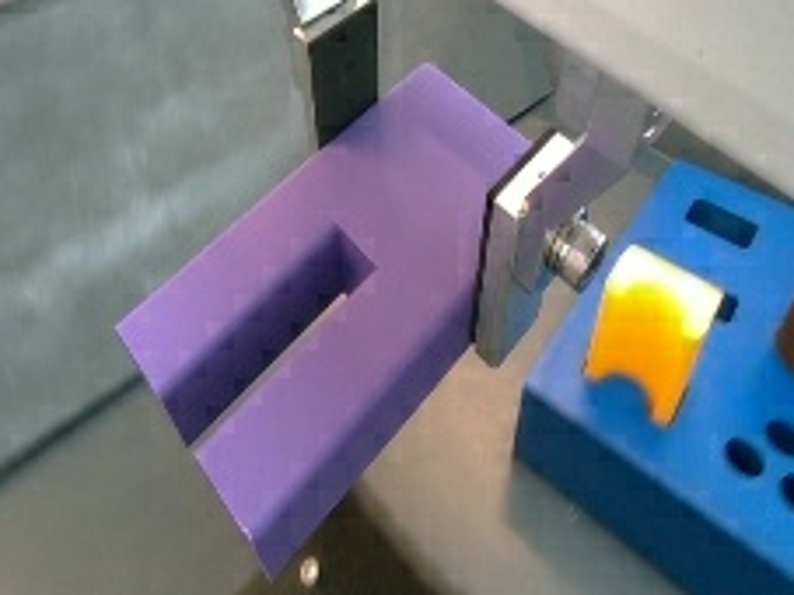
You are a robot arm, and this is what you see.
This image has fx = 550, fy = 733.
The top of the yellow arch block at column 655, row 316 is 4 inches above the table.
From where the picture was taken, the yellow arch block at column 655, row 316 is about 11 inches away.
